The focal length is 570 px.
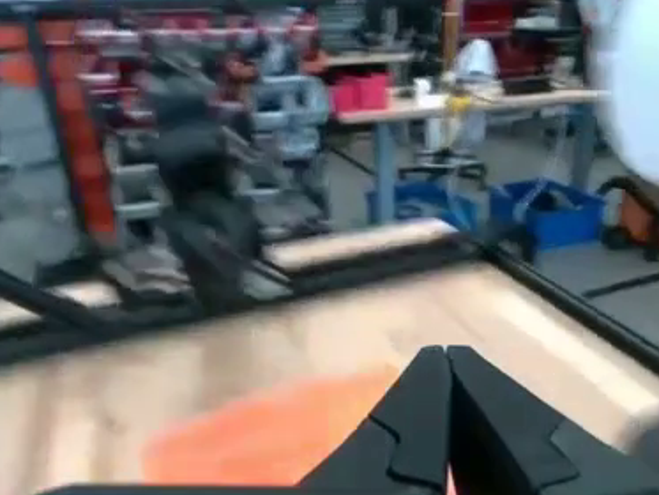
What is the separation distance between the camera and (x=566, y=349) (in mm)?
566

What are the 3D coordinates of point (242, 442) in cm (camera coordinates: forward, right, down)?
(44.6, -6.6, 15.2)

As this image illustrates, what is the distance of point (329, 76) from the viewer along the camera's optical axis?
2.42m

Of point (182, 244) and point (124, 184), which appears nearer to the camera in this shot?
point (182, 244)

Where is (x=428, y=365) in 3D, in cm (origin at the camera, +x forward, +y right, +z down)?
(9.4, 1.7, 2.0)

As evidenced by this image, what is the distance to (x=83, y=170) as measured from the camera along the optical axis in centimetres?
240.2

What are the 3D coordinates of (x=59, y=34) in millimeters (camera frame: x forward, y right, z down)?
(2211, -974, -772)

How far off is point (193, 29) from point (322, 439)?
196.2 cm

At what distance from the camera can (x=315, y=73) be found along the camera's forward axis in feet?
7.30

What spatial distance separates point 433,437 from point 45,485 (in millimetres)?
491

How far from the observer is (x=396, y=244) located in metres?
0.81

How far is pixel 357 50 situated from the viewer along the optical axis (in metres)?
3.93

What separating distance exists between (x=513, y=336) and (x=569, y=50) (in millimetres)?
3948

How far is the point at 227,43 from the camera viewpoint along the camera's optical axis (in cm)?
215.0

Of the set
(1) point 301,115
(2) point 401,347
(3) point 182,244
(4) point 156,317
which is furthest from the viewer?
(1) point 301,115

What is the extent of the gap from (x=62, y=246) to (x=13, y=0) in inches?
38.49

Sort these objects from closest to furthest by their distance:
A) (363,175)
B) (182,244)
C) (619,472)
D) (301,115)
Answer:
(619,472) < (182,244) < (301,115) < (363,175)

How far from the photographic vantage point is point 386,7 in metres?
4.16

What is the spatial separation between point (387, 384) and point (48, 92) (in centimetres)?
221.0

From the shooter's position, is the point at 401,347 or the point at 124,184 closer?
the point at 401,347

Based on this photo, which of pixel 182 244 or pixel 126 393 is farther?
pixel 126 393

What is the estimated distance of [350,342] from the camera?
0.62 metres

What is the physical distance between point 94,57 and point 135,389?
1.93 meters
